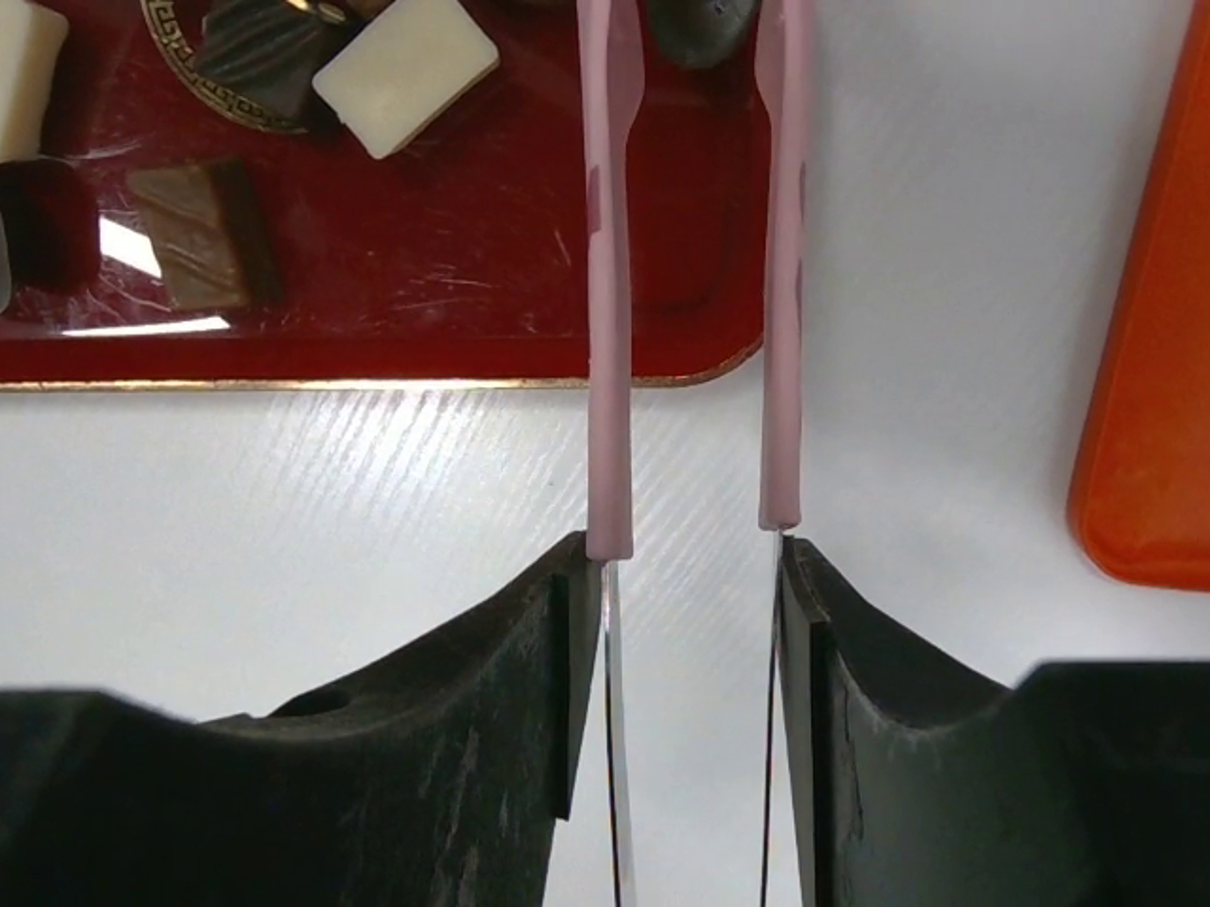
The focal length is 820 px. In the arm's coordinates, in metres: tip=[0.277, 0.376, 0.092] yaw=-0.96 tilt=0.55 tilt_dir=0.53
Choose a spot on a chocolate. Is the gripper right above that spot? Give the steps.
Chocolate: pixel (195, 199)
Where the gripper would land: (686, 420)
Offset right in the picture ≈ -0.111 m
Offset up in the picture ≈ 0.061 m
Picture right, in the arm's axes = (cos(yaw), sin(yaw)) = (cos(-0.96), sin(-0.96)) = (0.574, -0.819)
Picture up, in the arm's axes = (-sin(yaw), cos(yaw)) = (0.819, 0.574)
Move = offset right · picture right + offset up · picture up = -0.111 · (0.574, -0.819) + 0.061 · (0.819, 0.574) = (-0.014, 0.126) m
Goal = tip + move = (0.277, 0.376) + (-0.014, 0.126) = (0.263, 0.502) m
Distance to move = √((-0.014)² + 0.126²) = 0.127 m
Lined up (within 0.02 m)? 0.127 ≥ 0.02, so no
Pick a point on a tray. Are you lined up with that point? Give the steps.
Tray: pixel (430, 244)
Where the gripper would land: (686, 420)
Offset right in the picture ≈ -0.064 m
Offset up in the picture ≈ 0.048 m
Picture right, in the arm's axes = (cos(yaw), sin(yaw)) = (cos(-0.96), sin(-0.96)) = (0.574, -0.819)
Picture up, in the arm's axes = (-sin(yaw), cos(yaw)) = (0.819, 0.574)
Move = offset right · picture right + offset up · picture up = -0.064 · (0.574, -0.819) + 0.048 · (0.819, 0.574) = (0.003, 0.080) m
Goal = tip + move = (0.277, 0.376) + (0.003, 0.080) = (0.280, 0.456) m
Distance to move = √(0.003² + 0.080²) = 0.080 m
Lined up (within 0.02 m)? 0.080 ≥ 0.02, so no
